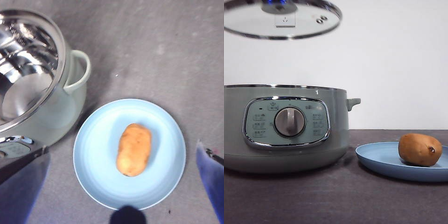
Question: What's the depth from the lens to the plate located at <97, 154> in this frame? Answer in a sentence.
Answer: I'd say 399 millimeters.

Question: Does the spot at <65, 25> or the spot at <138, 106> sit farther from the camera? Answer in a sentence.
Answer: The spot at <65, 25> sits farther back.

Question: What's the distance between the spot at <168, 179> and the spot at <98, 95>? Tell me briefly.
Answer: approx 219 millimeters

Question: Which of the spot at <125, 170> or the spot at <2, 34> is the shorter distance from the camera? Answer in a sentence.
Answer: The spot at <125, 170> is closer to the camera.

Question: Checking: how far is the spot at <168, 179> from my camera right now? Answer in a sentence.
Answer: It's about 361 millimeters away.

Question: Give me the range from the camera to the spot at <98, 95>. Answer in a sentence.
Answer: That's 452 millimeters.

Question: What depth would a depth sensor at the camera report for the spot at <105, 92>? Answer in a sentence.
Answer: The camera is 452 millimeters from the spot at <105, 92>.

